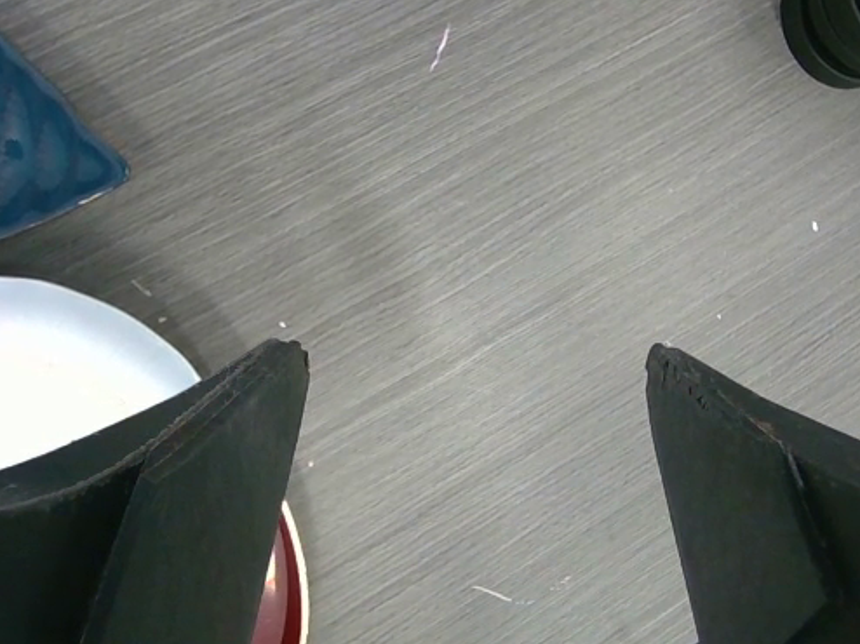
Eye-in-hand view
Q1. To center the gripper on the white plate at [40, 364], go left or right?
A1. left

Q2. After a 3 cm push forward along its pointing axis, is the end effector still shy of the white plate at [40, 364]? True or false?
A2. True

